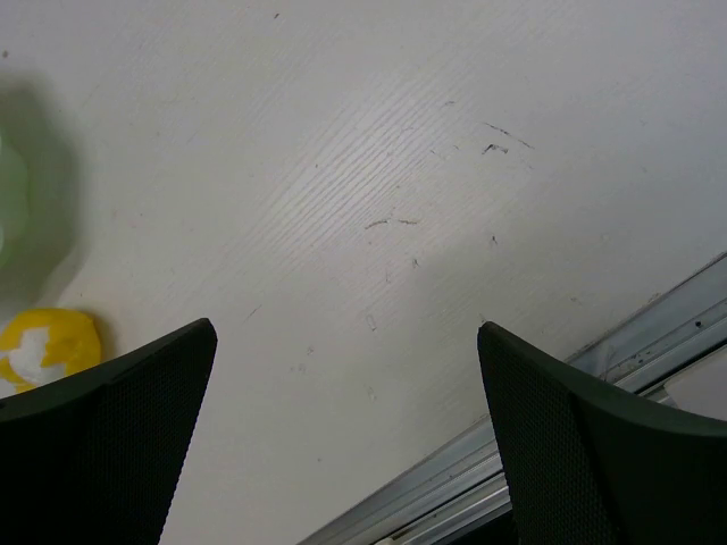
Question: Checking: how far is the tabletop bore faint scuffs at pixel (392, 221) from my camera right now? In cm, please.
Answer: ~29cm

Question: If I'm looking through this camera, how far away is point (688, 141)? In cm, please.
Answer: ~24cm

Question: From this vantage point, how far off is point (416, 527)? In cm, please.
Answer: ~31cm

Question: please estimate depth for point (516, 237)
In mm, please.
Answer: ~268mm

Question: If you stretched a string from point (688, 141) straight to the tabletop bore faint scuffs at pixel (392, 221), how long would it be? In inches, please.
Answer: ~7in

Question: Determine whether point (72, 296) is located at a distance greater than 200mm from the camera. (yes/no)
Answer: yes

